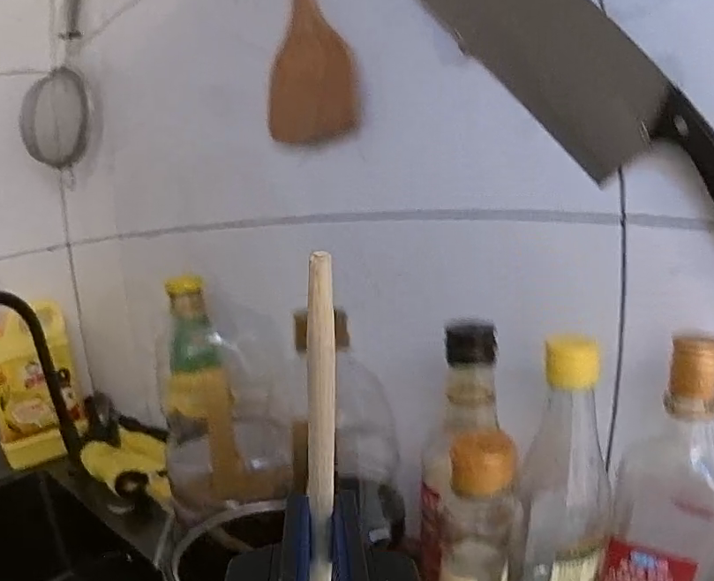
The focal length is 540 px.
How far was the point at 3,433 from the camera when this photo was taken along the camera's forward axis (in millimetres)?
652

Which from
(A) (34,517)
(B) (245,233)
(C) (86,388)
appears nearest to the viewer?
(B) (245,233)

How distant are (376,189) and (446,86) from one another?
9.5cm

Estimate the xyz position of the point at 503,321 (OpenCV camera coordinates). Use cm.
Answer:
(9.9, 1.9, 35.8)

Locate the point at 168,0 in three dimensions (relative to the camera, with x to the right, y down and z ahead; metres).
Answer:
(-0.199, -0.334, 0.524)

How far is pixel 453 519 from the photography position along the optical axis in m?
0.272

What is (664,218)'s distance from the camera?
0.278 metres

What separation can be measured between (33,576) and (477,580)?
0.723 meters

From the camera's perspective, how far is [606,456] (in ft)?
1.048

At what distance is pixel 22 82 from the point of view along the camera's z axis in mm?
713

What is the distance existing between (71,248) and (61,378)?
8.31 inches

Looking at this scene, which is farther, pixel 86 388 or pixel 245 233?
pixel 86 388

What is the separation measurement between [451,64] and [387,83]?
0.175 feet

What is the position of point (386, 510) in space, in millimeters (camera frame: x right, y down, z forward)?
(21, 147, 346)

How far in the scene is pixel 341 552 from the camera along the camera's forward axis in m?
0.094

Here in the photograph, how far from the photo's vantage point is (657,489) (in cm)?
25.0

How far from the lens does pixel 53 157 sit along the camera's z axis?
2.189ft

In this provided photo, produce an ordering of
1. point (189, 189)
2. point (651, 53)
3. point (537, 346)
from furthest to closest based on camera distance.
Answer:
point (189, 189) > point (537, 346) > point (651, 53)

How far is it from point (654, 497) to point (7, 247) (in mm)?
862

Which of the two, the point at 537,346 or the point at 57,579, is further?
the point at 57,579

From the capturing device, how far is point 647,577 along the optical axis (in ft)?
0.802

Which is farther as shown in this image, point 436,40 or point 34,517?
point 34,517

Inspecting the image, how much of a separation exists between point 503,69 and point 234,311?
34.8cm
